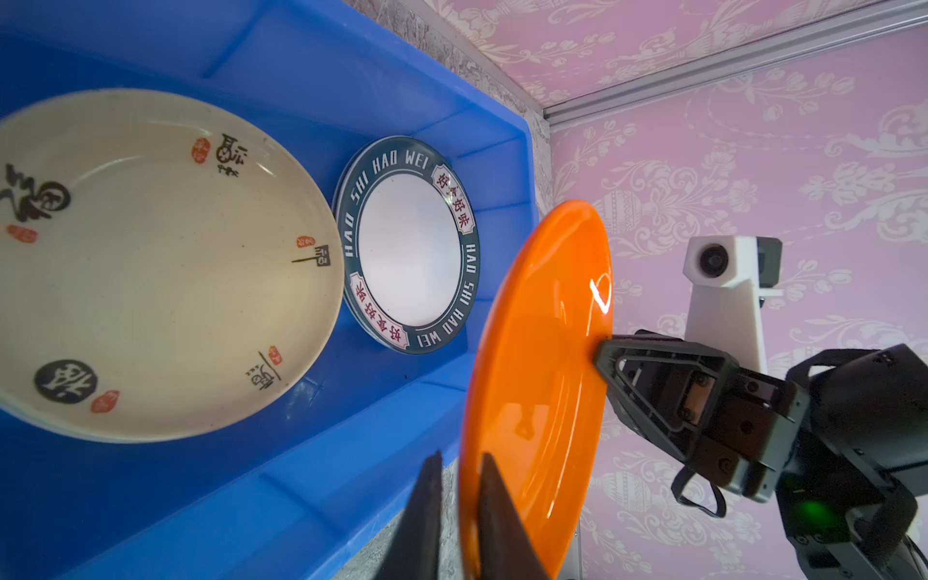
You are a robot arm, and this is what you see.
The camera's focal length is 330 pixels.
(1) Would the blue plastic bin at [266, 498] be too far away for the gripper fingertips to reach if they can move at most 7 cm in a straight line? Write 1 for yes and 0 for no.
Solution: 1
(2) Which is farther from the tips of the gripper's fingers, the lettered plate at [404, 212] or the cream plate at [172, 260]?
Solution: The lettered plate
